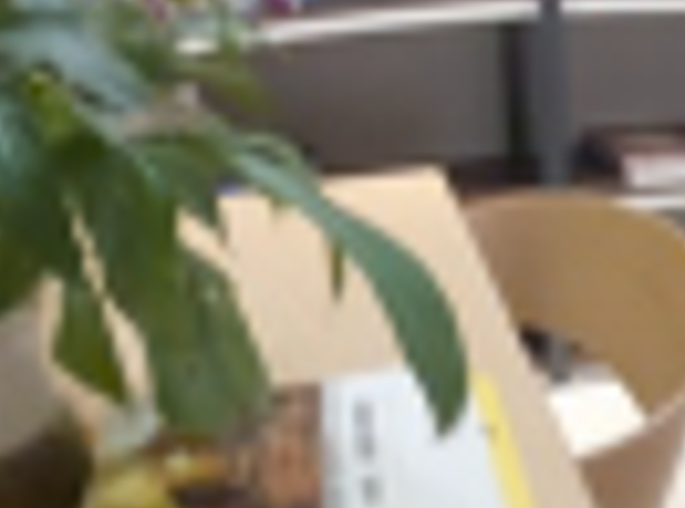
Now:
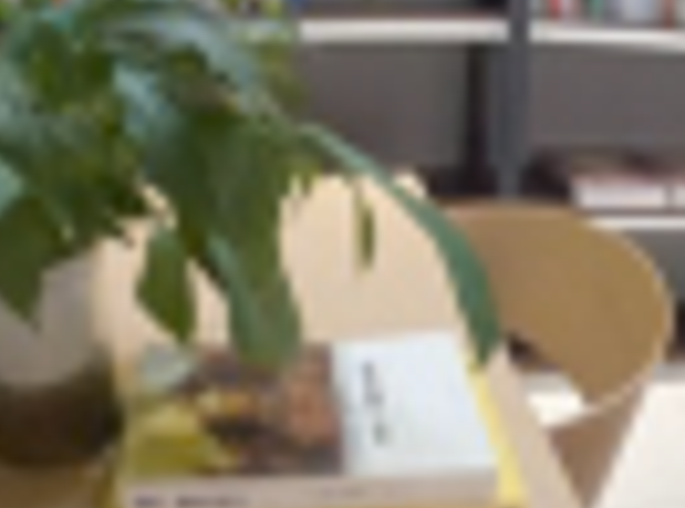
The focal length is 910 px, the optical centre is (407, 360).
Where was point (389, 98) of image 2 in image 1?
[423, 88]
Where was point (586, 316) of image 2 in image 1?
[636, 312]
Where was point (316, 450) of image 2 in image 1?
out of view
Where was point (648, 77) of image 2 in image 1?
out of view
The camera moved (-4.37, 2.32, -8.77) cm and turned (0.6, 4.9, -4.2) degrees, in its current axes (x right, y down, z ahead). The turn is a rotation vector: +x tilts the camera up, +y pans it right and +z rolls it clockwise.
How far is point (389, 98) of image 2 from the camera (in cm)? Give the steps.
In image 1: (423, 88)
Lens distortion: too large to triangulate
Depth by eye ~ 207.6 cm
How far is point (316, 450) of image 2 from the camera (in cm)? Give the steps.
In image 1: out of view, so can't triangulate
Depth by eye ~ 49.7 cm
